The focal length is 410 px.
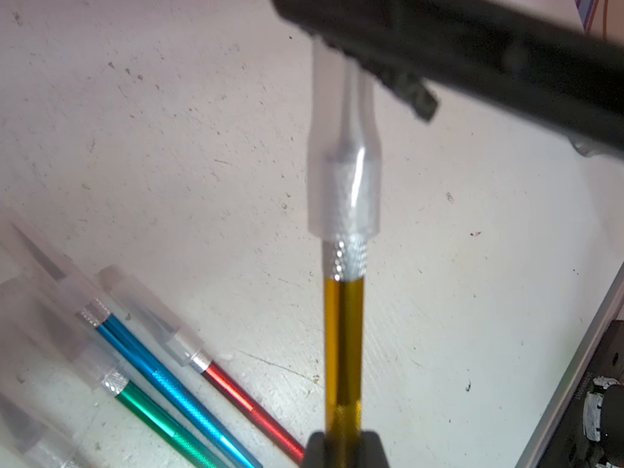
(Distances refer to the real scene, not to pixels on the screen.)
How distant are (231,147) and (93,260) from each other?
0.075 meters

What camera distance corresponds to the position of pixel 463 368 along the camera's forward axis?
26.8 centimetres

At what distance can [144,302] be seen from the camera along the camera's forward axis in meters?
0.164

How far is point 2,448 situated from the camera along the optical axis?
144mm

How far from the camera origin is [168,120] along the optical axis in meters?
0.183

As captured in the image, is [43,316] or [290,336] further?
[290,336]

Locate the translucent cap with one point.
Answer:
(344, 184)

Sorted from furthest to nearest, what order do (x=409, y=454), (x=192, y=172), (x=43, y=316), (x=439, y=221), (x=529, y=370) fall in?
(x=529, y=370) > (x=439, y=221) > (x=409, y=454) > (x=192, y=172) > (x=43, y=316)

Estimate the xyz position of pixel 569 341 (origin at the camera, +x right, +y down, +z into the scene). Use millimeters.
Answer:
(227, 89, 344)

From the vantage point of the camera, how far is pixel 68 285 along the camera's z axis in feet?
0.507

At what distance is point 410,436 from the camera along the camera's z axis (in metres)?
0.237

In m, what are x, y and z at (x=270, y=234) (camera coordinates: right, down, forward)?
(-0.020, 0.000, 0.203)

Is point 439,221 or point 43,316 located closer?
point 43,316

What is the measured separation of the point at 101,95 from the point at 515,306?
0.976 feet

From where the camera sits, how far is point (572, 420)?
1.047 ft

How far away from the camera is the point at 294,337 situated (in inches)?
8.06

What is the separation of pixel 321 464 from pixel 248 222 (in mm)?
130

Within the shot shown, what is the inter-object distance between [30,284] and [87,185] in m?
0.039
